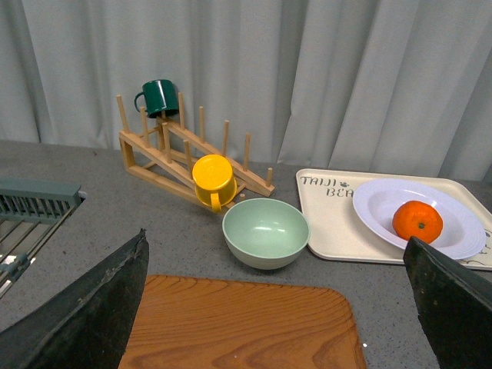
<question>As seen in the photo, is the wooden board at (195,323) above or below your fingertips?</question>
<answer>below</answer>
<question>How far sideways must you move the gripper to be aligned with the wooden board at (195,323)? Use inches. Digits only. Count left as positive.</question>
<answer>2.9</answer>
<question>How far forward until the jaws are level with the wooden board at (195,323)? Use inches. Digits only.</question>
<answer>6.6</answer>
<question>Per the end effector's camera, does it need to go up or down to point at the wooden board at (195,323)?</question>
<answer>down</answer>
